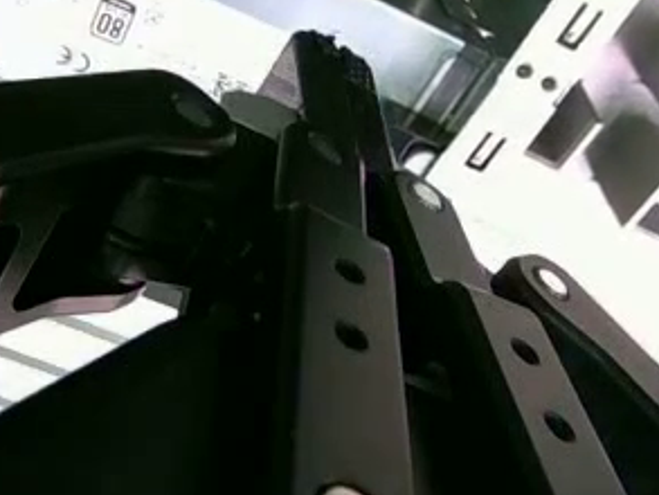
[INFO] 3D dist the spot at pixel (x=626, y=471) to the spot at pixel (x=540, y=84): 12.2 cm
[INFO] closer to camera (the spot at pixel (x=495, y=145) vs the spot at pixel (x=181, y=469)): the spot at pixel (x=181, y=469)
[INFO] the spot at pixel (x=534, y=437) vs the spot at pixel (x=127, y=273) nearer: the spot at pixel (x=534, y=437)
[INFO] closer to viewer the spot at pixel (x=32, y=23) vs the spot at pixel (x=626, y=471): the spot at pixel (x=626, y=471)
[INFO] the spot at pixel (x=540, y=84) depth: 20.9 cm
[INFO] the spot at pixel (x=181, y=469)–the spot at pixel (x=495, y=145) distance: 16.1 cm
